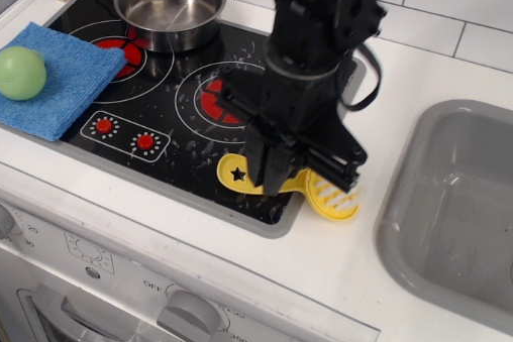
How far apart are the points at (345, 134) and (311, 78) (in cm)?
5.2
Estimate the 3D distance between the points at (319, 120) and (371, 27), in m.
0.07
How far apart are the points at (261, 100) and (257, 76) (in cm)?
2.5
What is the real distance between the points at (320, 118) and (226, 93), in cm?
6.4
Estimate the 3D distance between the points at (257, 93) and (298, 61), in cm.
5.6
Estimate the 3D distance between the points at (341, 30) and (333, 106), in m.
0.08
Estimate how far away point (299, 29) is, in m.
0.30
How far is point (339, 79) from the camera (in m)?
0.35
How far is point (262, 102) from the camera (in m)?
0.35
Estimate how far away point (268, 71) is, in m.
0.33
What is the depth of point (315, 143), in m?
0.34
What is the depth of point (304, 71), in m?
0.31
